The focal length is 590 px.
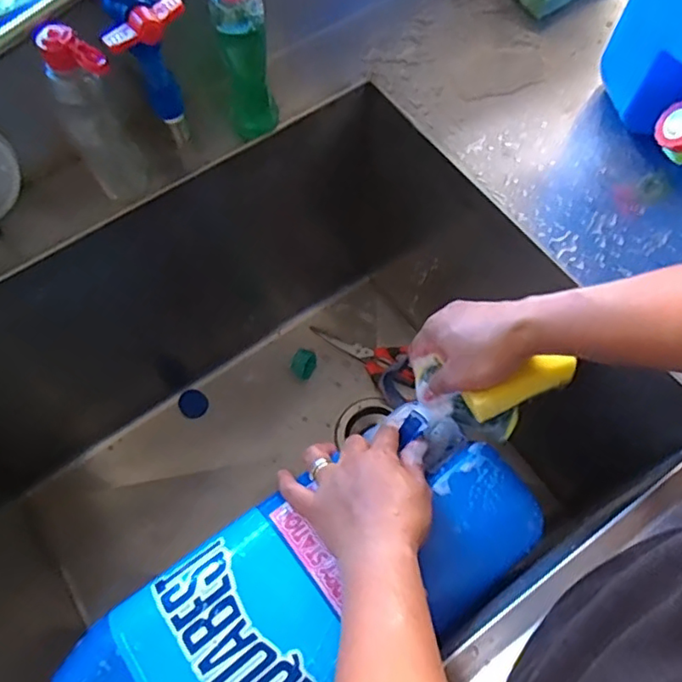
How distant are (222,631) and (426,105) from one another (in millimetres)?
508

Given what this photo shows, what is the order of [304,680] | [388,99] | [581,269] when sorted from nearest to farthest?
1. [304,680]
2. [581,269]
3. [388,99]

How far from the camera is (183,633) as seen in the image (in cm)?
42.4

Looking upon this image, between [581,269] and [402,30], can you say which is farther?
[402,30]

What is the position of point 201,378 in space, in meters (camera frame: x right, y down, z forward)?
(-0.212, 0.057, 0.891)

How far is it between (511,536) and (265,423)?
0.456 meters

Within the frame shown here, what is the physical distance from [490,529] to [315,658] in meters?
0.167

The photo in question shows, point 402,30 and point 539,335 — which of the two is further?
point 402,30

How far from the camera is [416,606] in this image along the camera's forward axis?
13.91 inches

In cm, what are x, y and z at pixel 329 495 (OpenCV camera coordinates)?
(-0.9, 11.8, 44.7)

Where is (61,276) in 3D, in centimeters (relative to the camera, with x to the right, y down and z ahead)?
(-38.1, -8.8, 79.7)

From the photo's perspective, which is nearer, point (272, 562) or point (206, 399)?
point (272, 562)

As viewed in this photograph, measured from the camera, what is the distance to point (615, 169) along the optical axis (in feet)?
1.834

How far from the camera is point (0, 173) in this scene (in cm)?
51.6

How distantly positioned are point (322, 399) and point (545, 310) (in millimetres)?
501

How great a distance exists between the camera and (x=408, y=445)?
501 mm

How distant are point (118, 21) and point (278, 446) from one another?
0.563 m

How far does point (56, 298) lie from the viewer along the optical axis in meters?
0.795

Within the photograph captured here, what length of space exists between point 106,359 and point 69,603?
32.5 cm

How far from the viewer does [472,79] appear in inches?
23.97

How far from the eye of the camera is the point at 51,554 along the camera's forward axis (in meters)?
0.761

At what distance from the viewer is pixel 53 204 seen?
59.2cm

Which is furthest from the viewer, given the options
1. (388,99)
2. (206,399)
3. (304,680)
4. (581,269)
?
(206,399)
